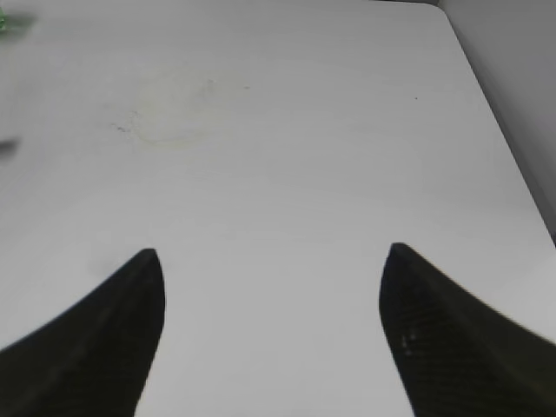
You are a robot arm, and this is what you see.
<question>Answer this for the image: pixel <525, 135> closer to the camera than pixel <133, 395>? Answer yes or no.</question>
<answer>no</answer>
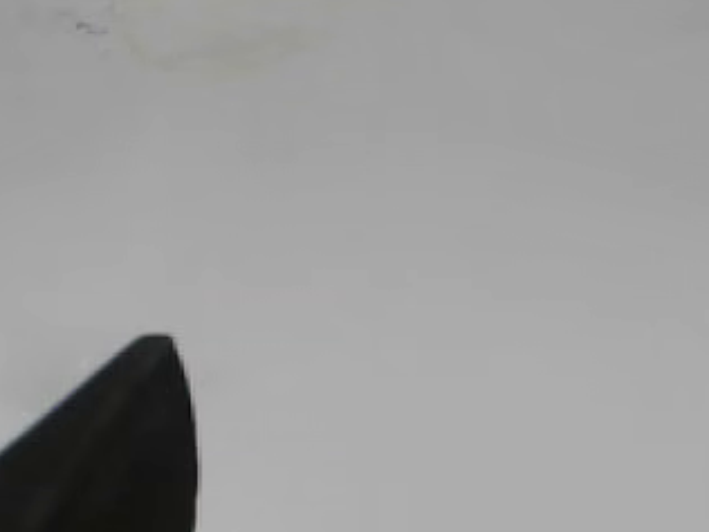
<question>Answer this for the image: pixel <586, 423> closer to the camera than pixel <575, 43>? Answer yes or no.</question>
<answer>yes</answer>
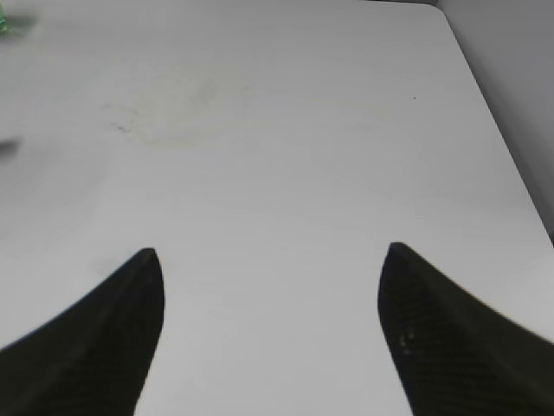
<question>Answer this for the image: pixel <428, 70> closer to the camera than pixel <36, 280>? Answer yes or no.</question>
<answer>no</answer>
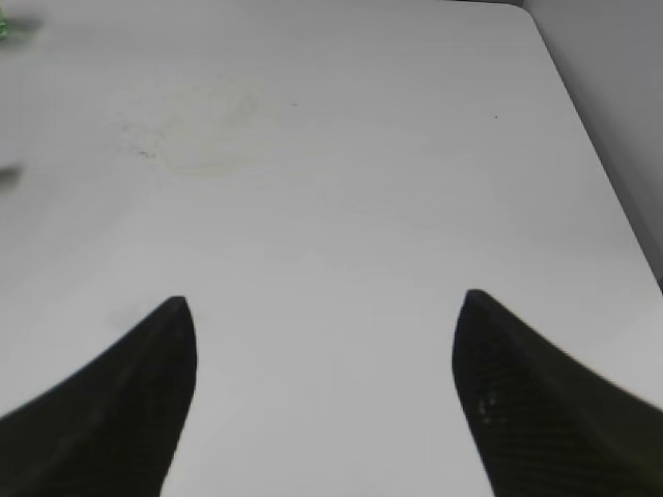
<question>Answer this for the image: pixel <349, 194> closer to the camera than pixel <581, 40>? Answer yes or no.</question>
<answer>yes</answer>
